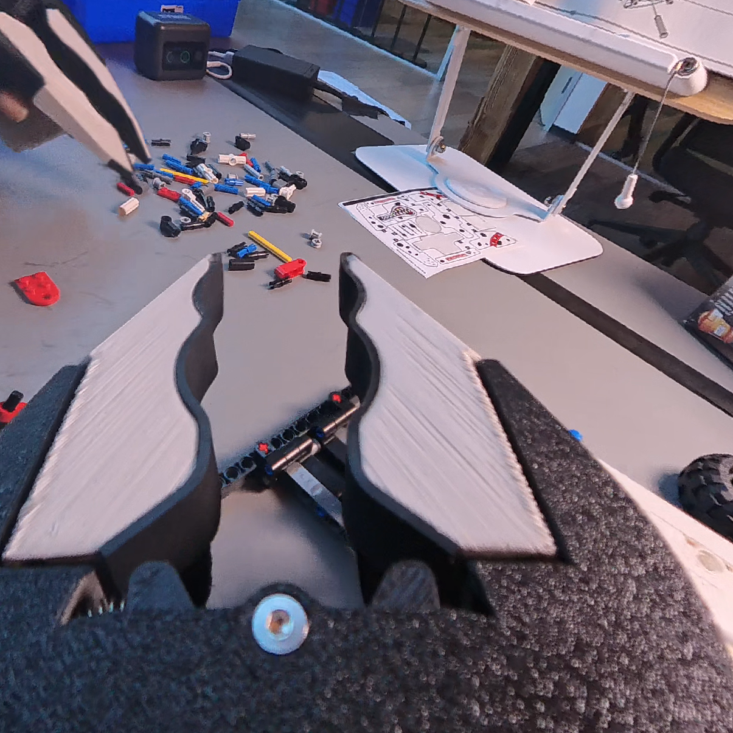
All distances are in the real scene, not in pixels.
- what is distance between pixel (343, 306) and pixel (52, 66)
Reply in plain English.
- It comes to 243 millimeters.
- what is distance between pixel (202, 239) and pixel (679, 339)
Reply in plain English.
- It comes to 372 millimeters.
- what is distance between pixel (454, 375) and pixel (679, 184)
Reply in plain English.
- It comes to 2256 millimeters.
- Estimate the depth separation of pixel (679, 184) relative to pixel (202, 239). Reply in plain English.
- Approximately 1625 millimeters.
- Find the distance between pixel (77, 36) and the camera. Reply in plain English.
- The camera is 257 millimeters from pixel (77, 36).
